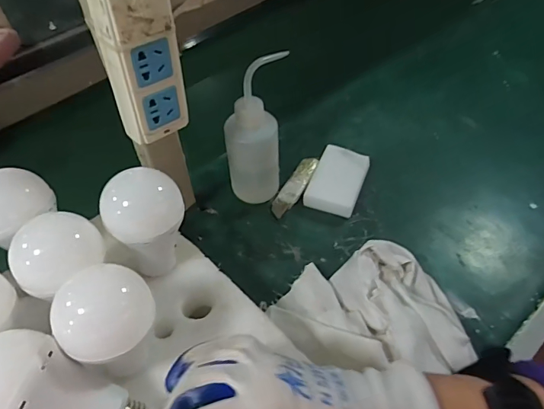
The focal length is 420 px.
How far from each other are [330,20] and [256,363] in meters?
0.98

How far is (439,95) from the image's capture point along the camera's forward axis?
72.5cm

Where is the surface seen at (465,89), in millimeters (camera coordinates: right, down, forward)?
(328, -195, 729)

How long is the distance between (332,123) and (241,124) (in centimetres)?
22.4

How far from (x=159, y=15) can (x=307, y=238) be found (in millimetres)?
290

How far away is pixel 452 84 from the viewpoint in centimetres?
73.7

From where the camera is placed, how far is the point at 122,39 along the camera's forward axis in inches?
12.35

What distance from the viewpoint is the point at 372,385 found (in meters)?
0.24

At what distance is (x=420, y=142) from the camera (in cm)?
62.1

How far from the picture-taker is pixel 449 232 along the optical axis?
20.49 inches

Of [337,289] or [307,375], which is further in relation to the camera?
[337,289]

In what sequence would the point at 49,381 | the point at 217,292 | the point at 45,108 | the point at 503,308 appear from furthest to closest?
the point at 45,108 → the point at 503,308 → the point at 217,292 → the point at 49,381

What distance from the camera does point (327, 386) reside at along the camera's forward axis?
0.23m

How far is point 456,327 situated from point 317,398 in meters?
0.22

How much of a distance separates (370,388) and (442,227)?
0.34 m

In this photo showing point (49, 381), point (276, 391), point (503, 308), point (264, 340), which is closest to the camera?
point (276, 391)

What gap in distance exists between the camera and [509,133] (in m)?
0.64

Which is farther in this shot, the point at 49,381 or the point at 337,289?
the point at 337,289

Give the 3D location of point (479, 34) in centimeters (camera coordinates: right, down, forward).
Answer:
(39.8, -32.5, 82.6)

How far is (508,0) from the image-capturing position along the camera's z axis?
90.2 cm

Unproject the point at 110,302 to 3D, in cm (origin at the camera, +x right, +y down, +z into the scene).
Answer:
(-10.9, 6.6, 28.3)

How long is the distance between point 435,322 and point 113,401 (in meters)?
0.27

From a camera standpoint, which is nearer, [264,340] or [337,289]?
[264,340]
